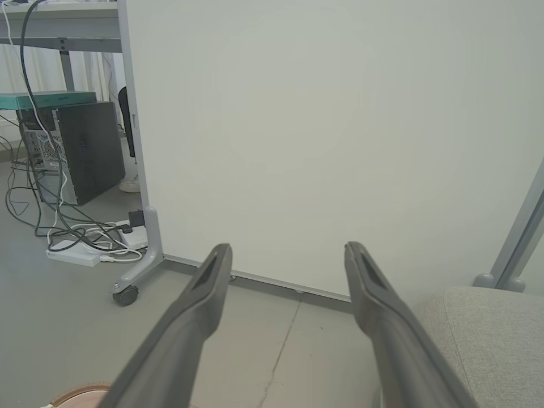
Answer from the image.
[INFO] depth to pixel 526,341: 30.0 centimetres
[INFO] pixel 285,349 / pixel 382,63 distance: 67.9 centimetres
[INFO] point-to-point distance pixel 184,370–pixel 358,29: 63.1 centimetres
[INFO] distance from camera to pixel 184,370: 6.7 centimetres
[INFO] pixel 24,344 depth: 64.3 centimetres
